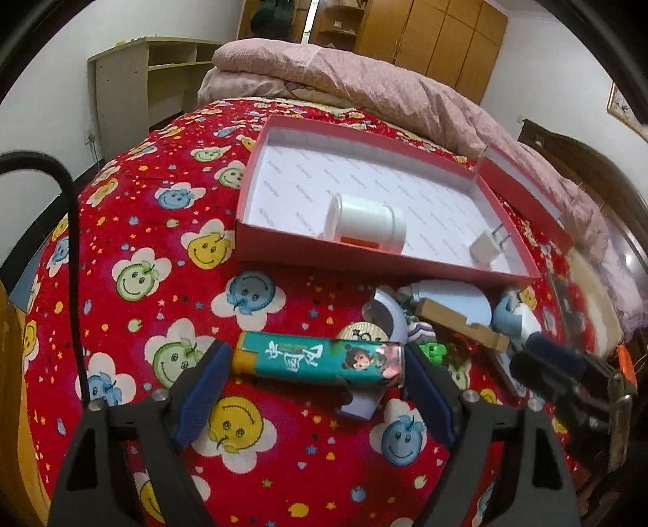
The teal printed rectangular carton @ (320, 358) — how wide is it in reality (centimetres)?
2.2 centimetres.
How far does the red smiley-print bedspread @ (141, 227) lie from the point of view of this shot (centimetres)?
14.2 centimetres.
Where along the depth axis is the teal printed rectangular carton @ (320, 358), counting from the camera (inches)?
4.2 inches.
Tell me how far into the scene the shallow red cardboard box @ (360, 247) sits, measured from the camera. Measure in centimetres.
12.9 centimetres.
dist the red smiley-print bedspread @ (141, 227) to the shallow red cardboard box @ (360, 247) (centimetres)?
14.7 centimetres.
